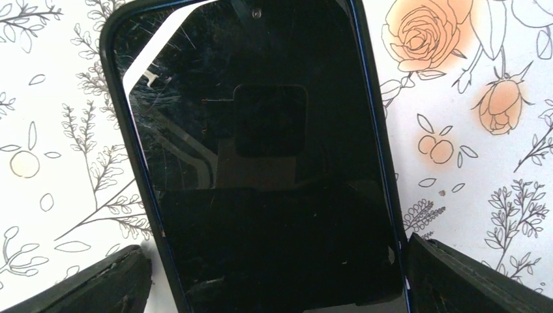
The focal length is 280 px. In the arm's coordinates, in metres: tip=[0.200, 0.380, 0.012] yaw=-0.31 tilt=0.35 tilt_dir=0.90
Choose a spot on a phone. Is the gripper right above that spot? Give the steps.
Phone: pixel (261, 163)
Where the gripper would land: (282, 255)
Error right in the picture ≈ -0.007 m
Error up in the picture ≈ 0.032 m
Picture right, in the arm's axes = (cos(yaw), sin(yaw)) = (cos(-0.31), sin(-0.31)) = (0.952, -0.305)
Picture up, in the arm's axes = (-sin(yaw), cos(yaw)) = (0.305, 0.952)
Move = error right · picture right + error up · picture up = -0.007 · (0.952, -0.305) + 0.032 · (0.305, 0.952) = (0.003, 0.033) m
Goal = tip + move = (0.200, 0.380) + (0.003, 0.033) = (0.203, 0.413) m
Length of the move = √(0.003² + 0.033²) = 0.033 m
Lined up (within 0.02 m)? 0.033 ≥ 0.02, so no
